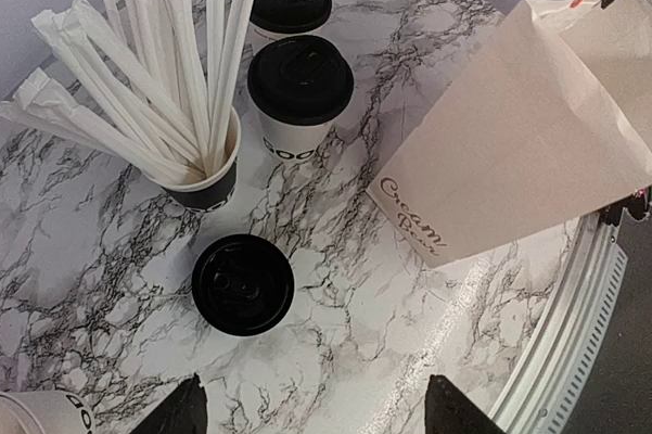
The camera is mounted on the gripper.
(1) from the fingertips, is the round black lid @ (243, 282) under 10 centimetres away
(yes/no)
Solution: No.
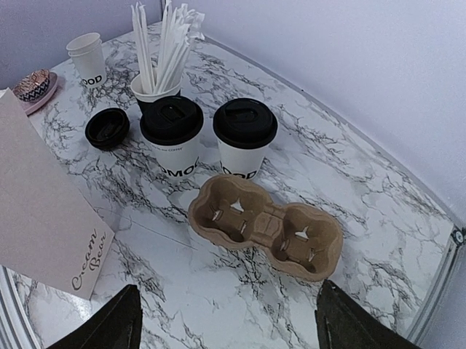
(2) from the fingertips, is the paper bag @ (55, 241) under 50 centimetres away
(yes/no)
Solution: Yes.
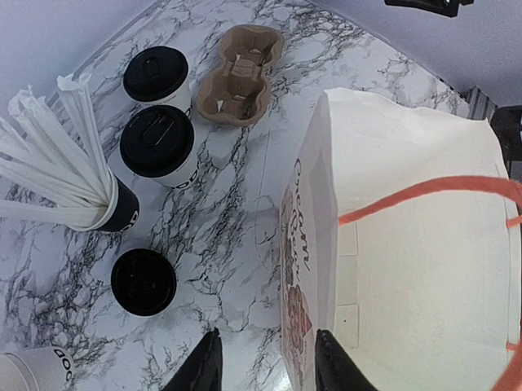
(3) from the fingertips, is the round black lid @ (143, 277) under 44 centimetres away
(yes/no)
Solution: Yes.
